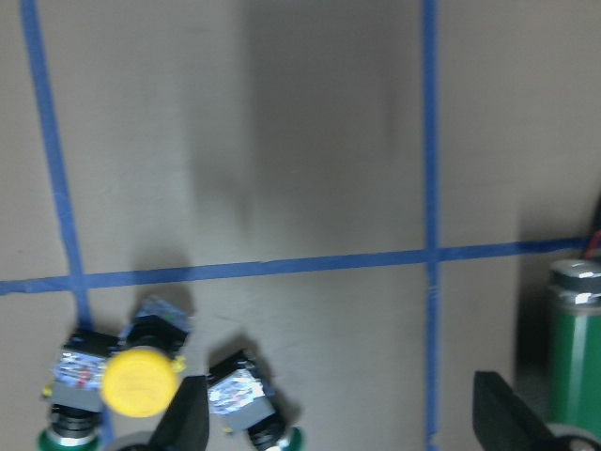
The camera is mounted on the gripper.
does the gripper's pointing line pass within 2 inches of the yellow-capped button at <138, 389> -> No.
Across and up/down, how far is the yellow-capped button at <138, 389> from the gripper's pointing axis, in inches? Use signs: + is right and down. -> (-3.9, 1.3)
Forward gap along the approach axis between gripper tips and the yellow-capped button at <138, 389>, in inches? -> 2.4
